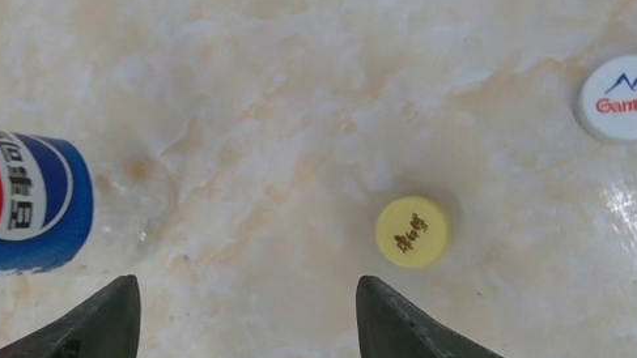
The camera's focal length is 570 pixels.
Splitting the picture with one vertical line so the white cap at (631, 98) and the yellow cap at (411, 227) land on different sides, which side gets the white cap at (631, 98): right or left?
right

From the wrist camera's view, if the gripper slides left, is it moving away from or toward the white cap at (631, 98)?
away from

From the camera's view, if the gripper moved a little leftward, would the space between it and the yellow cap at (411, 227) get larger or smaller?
larger

